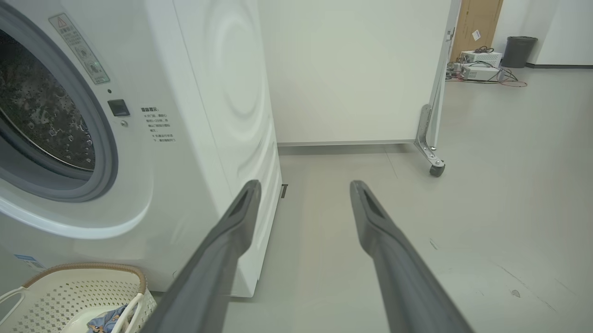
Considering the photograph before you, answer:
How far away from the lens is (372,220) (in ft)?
0.289

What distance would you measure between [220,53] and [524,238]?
2.879 ft

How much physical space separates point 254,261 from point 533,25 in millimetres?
4101

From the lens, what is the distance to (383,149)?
3.670 feet

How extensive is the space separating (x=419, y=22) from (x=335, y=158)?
1.949 feet

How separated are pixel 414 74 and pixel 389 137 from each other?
266 millimetres

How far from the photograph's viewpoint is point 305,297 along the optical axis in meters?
0.534

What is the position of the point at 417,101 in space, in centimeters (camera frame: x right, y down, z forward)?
(50.2, -33.8, 92.7)

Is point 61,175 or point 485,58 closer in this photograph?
point 61,175

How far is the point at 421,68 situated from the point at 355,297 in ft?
2.792

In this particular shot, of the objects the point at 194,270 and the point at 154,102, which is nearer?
the point at 194,270

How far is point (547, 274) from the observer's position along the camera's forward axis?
51.7 centimetres

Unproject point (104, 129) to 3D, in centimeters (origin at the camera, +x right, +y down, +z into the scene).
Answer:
(-26.3, -7.4, 30.8)

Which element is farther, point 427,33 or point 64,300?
point 427,33

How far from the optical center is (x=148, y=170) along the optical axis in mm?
327

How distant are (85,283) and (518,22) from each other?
14.991 ft

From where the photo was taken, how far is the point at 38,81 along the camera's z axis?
1.735 ft

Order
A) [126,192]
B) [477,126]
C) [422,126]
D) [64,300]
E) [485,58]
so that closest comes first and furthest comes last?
[126,192], [64,300], [422,126], [477,126], [485,58]

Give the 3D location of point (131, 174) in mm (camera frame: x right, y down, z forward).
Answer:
(-253, -13, 350)

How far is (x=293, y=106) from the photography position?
987mm

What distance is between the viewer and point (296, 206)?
0.819m

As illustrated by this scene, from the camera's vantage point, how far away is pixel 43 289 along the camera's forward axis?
1.511ft

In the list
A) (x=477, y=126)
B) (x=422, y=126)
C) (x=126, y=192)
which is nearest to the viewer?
(x=126, y=192)
